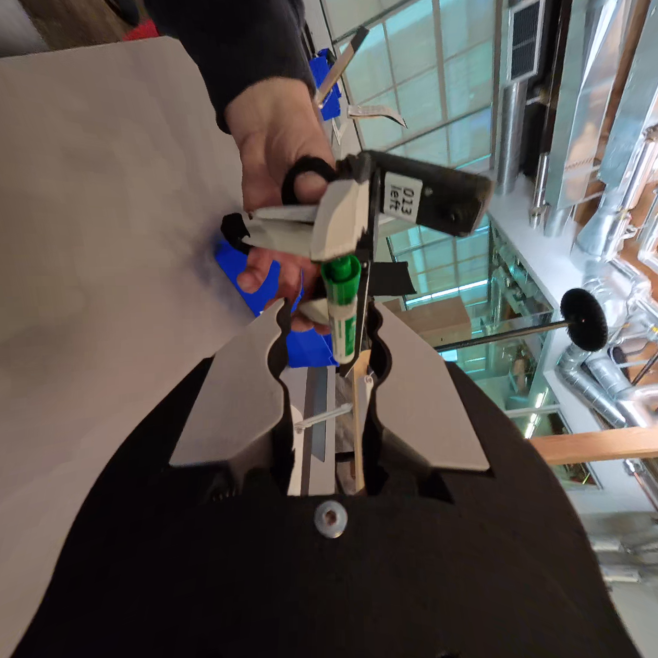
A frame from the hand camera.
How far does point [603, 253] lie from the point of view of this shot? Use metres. Around 2.74 m
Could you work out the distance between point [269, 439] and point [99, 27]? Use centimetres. Around 200 cm
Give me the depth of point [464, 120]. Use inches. Around 172 in
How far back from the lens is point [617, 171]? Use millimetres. Around 2355 mm
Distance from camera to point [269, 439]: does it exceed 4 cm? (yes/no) Yes
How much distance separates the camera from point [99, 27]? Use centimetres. Around 120 cm
